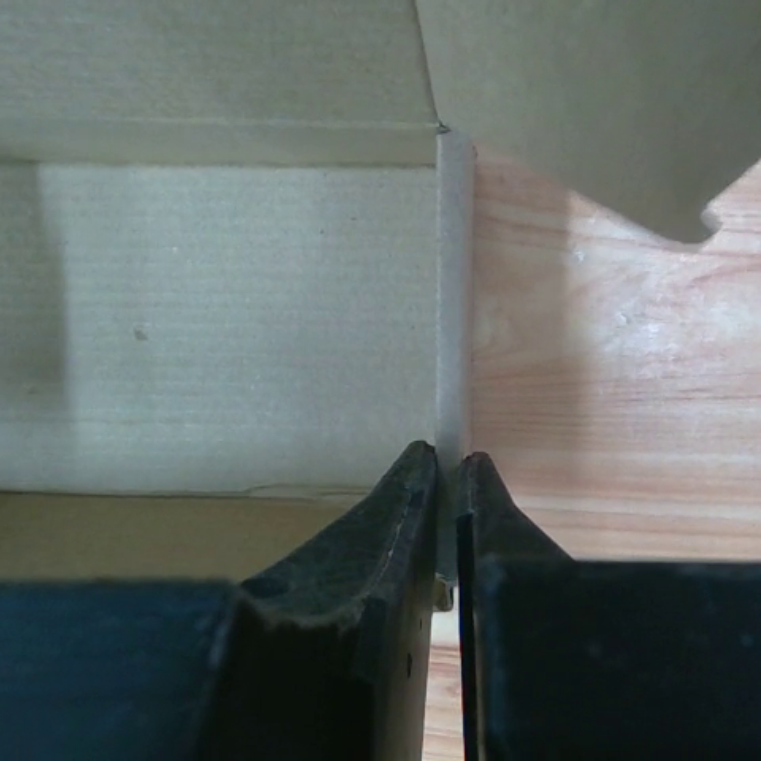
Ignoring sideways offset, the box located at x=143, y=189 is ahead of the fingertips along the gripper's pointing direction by 69 mm.
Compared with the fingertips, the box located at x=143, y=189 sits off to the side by 81 mm left.
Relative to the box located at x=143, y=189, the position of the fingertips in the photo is lower.
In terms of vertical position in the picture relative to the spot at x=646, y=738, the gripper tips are further up.
